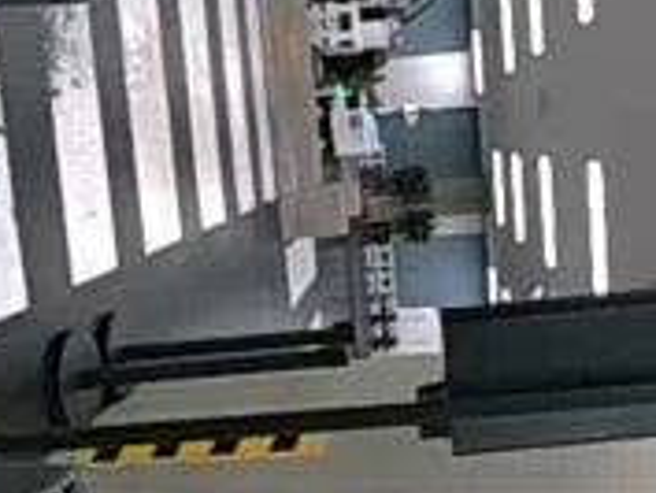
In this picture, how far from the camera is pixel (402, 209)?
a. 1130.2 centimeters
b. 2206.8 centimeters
a
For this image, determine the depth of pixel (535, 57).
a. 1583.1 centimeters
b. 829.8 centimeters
b
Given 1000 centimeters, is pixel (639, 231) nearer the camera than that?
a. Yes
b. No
a
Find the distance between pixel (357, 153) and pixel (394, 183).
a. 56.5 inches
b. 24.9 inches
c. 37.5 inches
a
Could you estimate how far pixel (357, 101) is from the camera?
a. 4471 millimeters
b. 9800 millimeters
b
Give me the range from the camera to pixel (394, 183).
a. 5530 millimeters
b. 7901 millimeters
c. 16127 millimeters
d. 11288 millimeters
d
